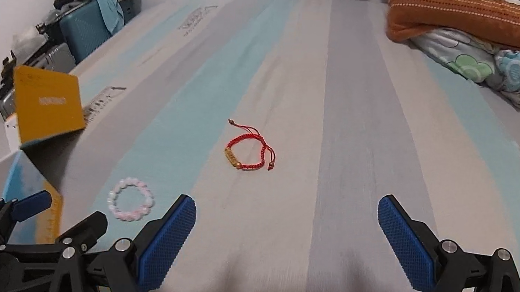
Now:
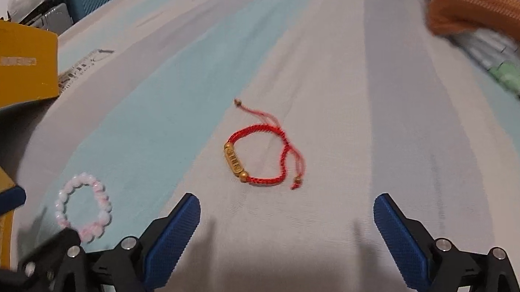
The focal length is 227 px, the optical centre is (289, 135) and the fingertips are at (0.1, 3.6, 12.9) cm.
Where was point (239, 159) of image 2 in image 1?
[235, 156]
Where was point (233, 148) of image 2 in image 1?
[230, 150]
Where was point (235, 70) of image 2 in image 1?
[227, 98]
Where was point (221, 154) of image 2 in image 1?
[223, 154]
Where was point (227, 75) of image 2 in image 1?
[222, 102]
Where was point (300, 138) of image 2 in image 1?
[272, 140]
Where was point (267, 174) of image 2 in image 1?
[253, 162]
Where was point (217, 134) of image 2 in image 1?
[220, 143]
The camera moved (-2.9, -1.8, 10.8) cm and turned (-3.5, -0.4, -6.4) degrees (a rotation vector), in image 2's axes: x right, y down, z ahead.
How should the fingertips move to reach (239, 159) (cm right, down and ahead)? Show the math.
Match in image 1: (235, 156)
Lens distortion: small
With the camera's turn undone = (235, 156) rotated by (3.5, 0.4, 6.4) degrees = (236, 136)
Shift in y = 136 − 159 = -23 px
Pixels from centre = 136 − 135 = 1 px
Depth = (focal length × move down − pixels from centre × move ahead) ÷ shift = (227 × (-1.8) − 1 × 10.8) ÷ (-23) = (-408.6 − 10.8) ÷ (-23) = -419.4 ÷ (-23) = 18.2 cm
Right of the camera = (x − centre x) × depth ÷ focal length = (239 − 289) × 18.2 ÷ 227 = -4.0 cm
Down from the camera = (y − centre y) × depth ÷ focal length = (159 − 135) × 18.2 ÷ 227 = 1.9 cm
From the fingertips = (right, down, depth) − fingertips = (-4.0, 1.9, 18.2) − (0.1, 3.6, 12.9) = (-4.1, -1.7, 5.3) cm
Between the fingers? no
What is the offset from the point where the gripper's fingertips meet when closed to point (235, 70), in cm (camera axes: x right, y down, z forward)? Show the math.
Match in image 1: (227, 98)
Lens distortion: small
With the camera's turn undone = (227, 98) rotated by (3.5, 0.4, 6.4) degrees = (233, 77)
Shift in y = 77 − 70 = 7 px, too small to triangulate
Depth ≈ 27.8 cm
Right of the camera ≈ -7.0 cm
Down from the camera ≈ -8.4 cm
From the fingertips = (right, down, depth) − fingertips = (-7.0, -8.4, 27.8) − (0.1, 3.6, 12.9) = (-7.1, -12.0, 14.9) cm
Between the fingers? no
